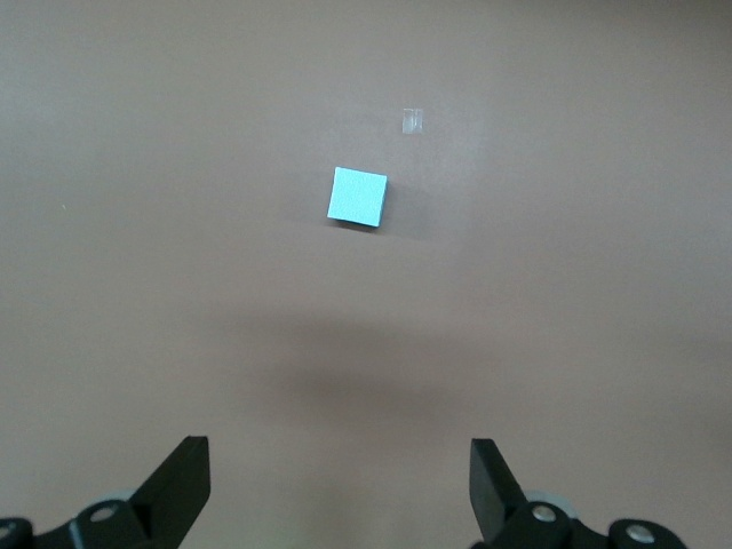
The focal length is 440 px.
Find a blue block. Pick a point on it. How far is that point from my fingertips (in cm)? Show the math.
Where the fingertips would meet: at (341, 447), depth ≈ 16.4 cm
Blue block: at (359, 191), depth ≈ 53.5 cm
Forward = object depth - fingertip depth = 53.5 - 16.4 = 37.1 cm
Right of the fingertips ≈ -0.2 cm
Down from the fingertips ≈ -16.8 cm
Straight-line distance = √(forward² + right² + down²) = √(37.1² + (-0.2)² + (-16.8)²) = 40.7 cm
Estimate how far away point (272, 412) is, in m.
0.618
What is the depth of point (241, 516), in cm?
64.0
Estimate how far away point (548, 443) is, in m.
0.610
